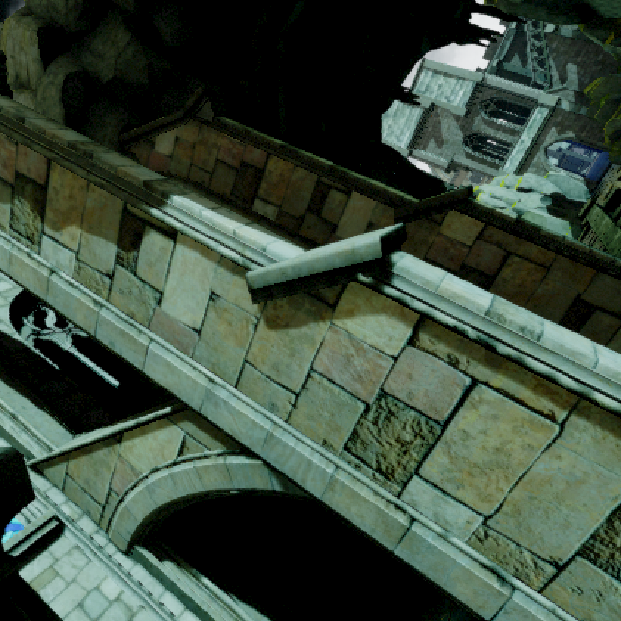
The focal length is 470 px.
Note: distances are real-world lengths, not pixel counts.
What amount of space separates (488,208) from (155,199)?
21.7 feet

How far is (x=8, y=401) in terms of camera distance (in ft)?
26.2

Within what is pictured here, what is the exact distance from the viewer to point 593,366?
394cm

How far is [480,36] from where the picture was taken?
1874 cm

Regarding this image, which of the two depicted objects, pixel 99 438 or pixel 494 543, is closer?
pixel 494 543

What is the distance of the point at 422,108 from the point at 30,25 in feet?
137

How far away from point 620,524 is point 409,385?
183cm

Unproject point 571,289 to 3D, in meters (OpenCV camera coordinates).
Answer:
(4.55, -0.39, 9.10)

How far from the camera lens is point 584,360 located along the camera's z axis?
395cm

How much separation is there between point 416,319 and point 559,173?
44.2m

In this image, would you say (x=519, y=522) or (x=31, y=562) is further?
(x=31, y=562)

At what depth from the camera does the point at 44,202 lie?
569cm

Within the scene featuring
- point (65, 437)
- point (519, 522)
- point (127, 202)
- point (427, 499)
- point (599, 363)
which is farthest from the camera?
point (65, 437)

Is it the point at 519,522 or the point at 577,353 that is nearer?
the point at 577,353

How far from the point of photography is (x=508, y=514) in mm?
4437

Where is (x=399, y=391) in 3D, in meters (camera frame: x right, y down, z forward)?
(0.77, 0.73, 4.50)

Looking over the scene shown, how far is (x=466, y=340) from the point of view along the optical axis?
4.13 metres

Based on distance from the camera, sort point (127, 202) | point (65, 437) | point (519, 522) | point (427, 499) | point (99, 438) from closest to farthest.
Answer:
point (519, 522) < point (427, 499) < point (127, 202) < point (99, 438) < point (65, 437)

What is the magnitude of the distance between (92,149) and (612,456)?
6.00 m

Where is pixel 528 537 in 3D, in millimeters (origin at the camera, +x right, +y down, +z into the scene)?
(1830, 1942, 4427)

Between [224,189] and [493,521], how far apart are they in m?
9.06

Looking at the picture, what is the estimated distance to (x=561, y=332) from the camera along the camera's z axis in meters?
4.21

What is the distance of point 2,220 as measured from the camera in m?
6.14
